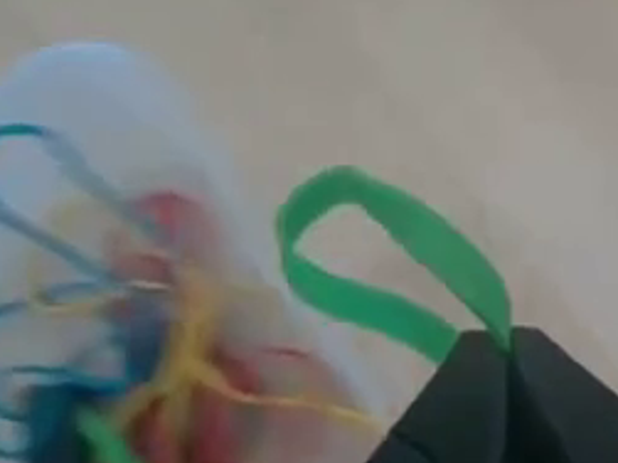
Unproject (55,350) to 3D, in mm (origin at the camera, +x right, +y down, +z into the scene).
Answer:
(-86, 41, 285)

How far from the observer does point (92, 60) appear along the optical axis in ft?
0.977

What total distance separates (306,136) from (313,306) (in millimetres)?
59

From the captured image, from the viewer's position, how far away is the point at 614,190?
10.25 inches

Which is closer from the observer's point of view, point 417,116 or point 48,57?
point 417,116

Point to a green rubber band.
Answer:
[387,272]

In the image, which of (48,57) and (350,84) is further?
(48,57)

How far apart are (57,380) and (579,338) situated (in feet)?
0.569

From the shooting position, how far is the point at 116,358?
0.267 m

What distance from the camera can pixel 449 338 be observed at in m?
0.263

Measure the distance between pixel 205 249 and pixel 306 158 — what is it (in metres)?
0.047

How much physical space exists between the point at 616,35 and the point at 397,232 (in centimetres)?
10.2

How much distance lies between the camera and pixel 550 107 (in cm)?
26.8

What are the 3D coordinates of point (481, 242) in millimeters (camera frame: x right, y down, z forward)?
(59, 4, 266)

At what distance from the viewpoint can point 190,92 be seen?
290mm

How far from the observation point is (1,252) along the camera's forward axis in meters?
0.294

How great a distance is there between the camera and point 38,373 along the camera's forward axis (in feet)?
0.934

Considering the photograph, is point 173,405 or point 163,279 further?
point 163,279
